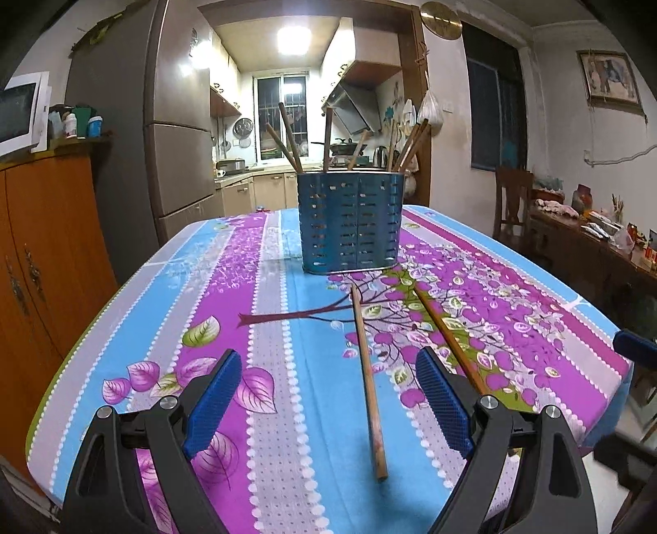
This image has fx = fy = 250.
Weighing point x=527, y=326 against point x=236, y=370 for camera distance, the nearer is point x=236, y=370.
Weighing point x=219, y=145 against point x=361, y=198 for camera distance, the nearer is point x=361, y=198.
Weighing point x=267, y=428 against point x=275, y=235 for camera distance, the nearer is point x=267, y=428.
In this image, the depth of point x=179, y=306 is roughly 0.29 meters.
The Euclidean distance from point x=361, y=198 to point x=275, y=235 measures 0.26 meters.
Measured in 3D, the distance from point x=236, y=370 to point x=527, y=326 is 0.30 meters.
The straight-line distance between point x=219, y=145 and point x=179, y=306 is 3.45 meters.
